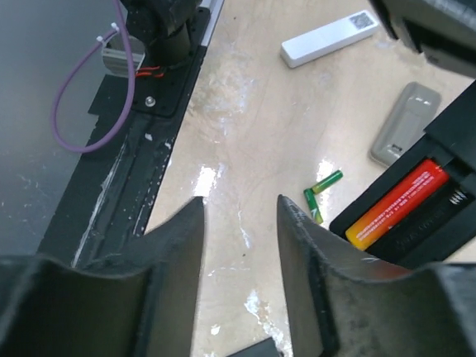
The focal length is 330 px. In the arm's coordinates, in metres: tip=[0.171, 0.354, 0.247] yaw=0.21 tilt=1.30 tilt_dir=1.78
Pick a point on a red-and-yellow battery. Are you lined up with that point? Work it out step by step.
Red-and-yellow battery: at (429, 177)
Where the gripper would land, going straight down: (243, 265)
Offset right in the image ≈ 0.068 m
Offset up in the image ≈ -0.002 m
Image right, in the arm's axes = (cos(yaw), sin(yaw)) = (cos(0.21), sin(0.21)) = (0.978, 0.208)
Image up, in the arm's axes = (-sin(yaw), cos(yaw)) = (-0.208, 0.978)
Move = offset right × image right + offset up × image up = 0.068 × (0.978, 0.208) + (-0.002) × (-0.208, 0.978) = (0.067, 0.012) m
Goal = tip + move = (0.171, 0.354) + (0.067, 0.012) = (0.238, 0.366) m
Distance to move = √(0.067² + 0.012²) = 0.068 m
Lined up (within 0.02 m)? 0.068 ≥ 0.02, so no
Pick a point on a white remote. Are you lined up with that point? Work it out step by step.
White remote: at (306, 47)
Where the gripper would land, going straight down: (243, 265)
Offset right in the image ≈ 0.087 m
Offset up in the image ≈ 0.290 m
Image right, in the arm's axes = (cos(yaw), sin(yaw)) = (cos(0.21), sin(0.21)) = (0.978, 0.208)
Image up, in the arm's axes = (-sin(yaw), cos(yaw)) = (-0.208, 0.978)
Move = offset right × image right + offset up × image up = 0.087 × (0.978, 0.208) + 0.290 × (-0.208, 0.978) = (0.025, 0.302) m
Goal = tip + move = (0.171, 0.354) + (0.025, 0.302) = (0.196, 0.656) m
Distance to move = √(0.025² + 0.302²) = 0.303 m
Lined up (within 0.02 m)? 0.303 ≥ 0.02, so no
